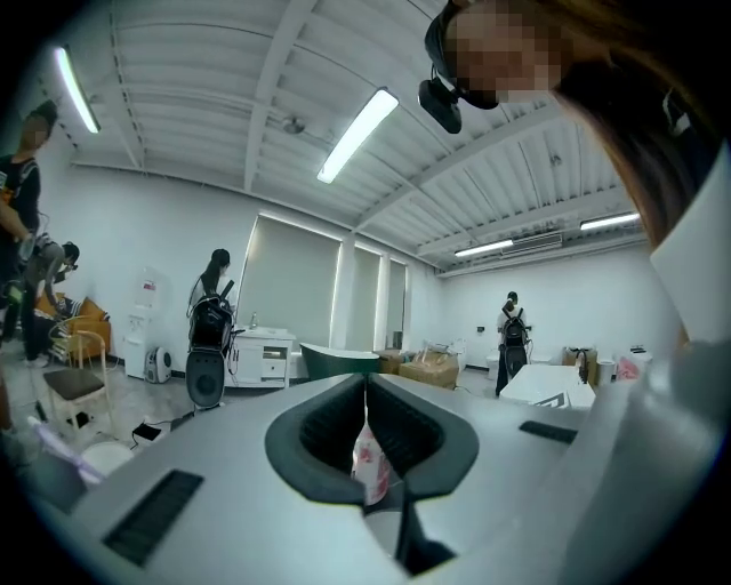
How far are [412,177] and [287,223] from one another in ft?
8.13

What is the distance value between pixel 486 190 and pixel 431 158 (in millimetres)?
1153

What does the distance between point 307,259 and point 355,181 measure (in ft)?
5.75

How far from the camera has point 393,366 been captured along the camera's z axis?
9.133 ft

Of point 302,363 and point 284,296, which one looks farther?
point 284,296

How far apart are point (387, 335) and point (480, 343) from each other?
2753mm

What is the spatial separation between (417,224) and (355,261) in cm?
164.5

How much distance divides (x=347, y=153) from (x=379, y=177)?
1.01m

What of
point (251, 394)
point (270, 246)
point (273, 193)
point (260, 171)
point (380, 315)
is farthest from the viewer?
point (380, 315)

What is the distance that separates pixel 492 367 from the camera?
3264mm

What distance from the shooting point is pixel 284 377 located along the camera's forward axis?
215.6 centimetres

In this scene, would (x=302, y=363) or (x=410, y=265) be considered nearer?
(x=302, y=363)

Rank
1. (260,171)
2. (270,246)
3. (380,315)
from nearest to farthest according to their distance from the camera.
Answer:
1. (260,171)
2. (270,246)
3. (380,315)

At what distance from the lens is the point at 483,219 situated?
305.2cm

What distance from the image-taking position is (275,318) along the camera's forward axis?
293.4cm

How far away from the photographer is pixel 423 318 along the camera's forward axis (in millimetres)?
5010

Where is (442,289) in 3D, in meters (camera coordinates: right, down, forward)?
(2.621, -0.059, 5.651)

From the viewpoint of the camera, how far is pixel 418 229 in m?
3.79

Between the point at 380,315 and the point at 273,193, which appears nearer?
the point at 273,193

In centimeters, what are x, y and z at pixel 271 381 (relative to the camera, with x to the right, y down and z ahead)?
(-131.4, 124.1, 204.8)

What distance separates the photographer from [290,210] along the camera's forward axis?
3133 mm

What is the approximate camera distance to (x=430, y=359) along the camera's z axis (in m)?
2.71

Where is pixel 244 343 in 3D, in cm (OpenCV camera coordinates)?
(-156.9, 67.3, 191.1)
